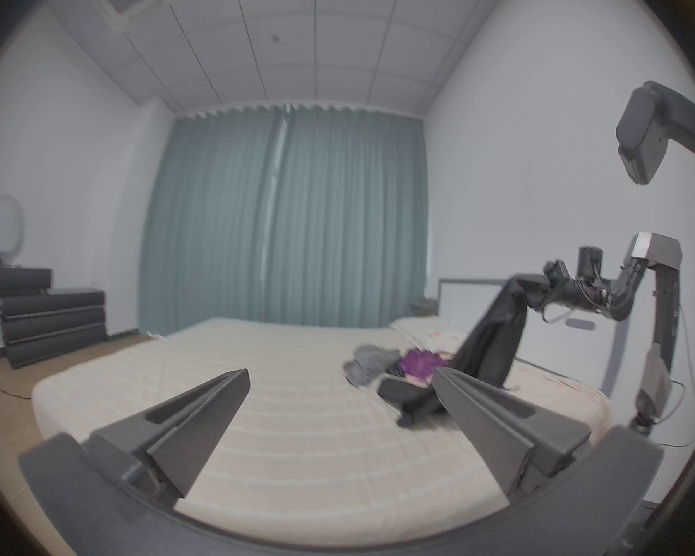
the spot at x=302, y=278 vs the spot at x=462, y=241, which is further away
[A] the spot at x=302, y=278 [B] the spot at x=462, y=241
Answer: [A] the spot at x=302, y=278
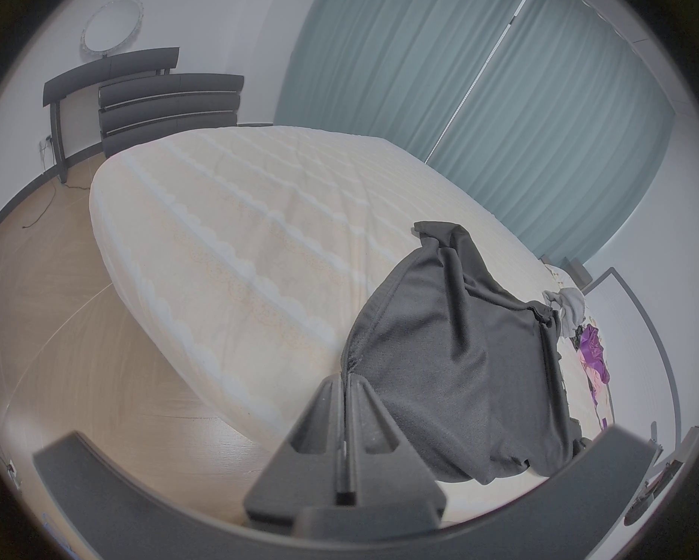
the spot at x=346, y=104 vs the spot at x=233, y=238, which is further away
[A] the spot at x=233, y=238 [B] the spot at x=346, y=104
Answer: [B] the spot at x=346, y=104
